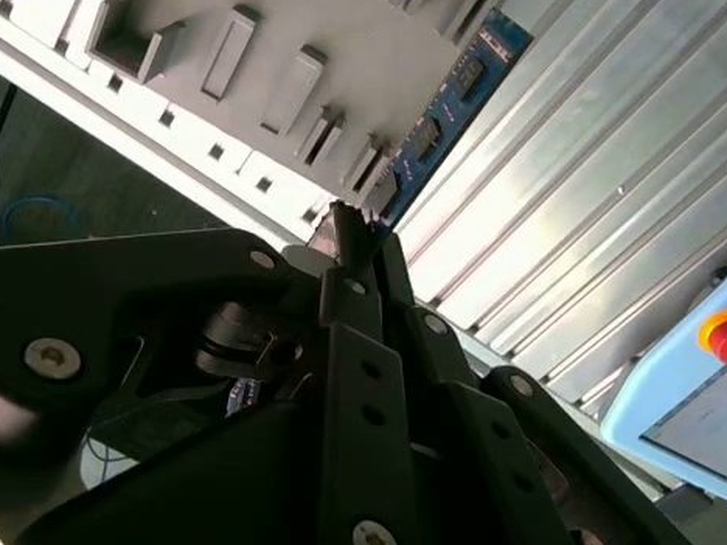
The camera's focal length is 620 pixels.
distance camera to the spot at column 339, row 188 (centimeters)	43
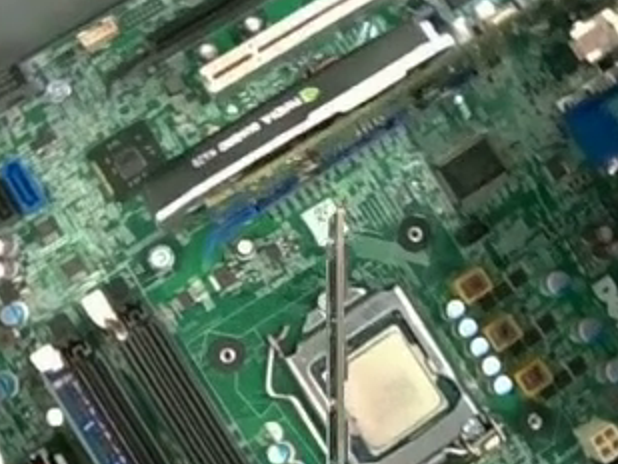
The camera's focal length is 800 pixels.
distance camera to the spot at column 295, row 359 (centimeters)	26
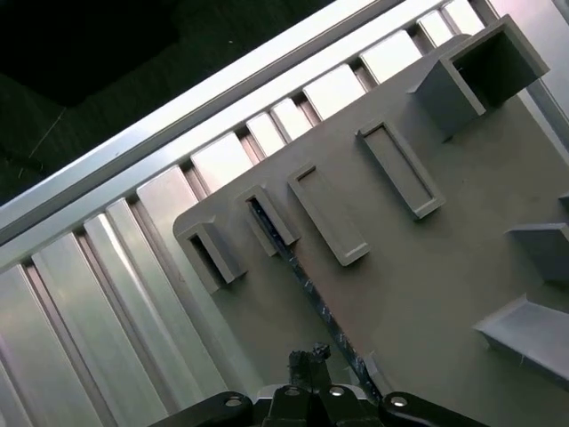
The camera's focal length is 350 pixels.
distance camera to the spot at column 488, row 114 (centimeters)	20
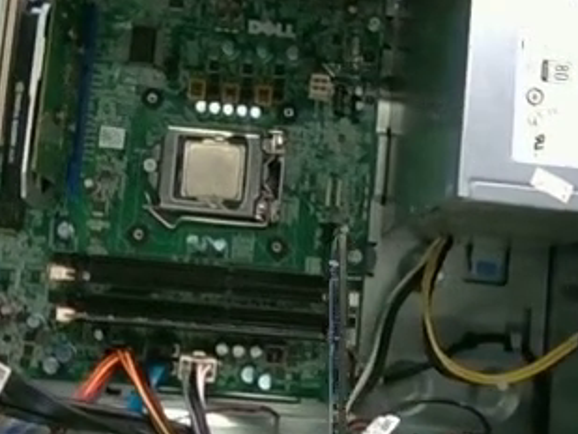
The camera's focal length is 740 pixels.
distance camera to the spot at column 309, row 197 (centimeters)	41
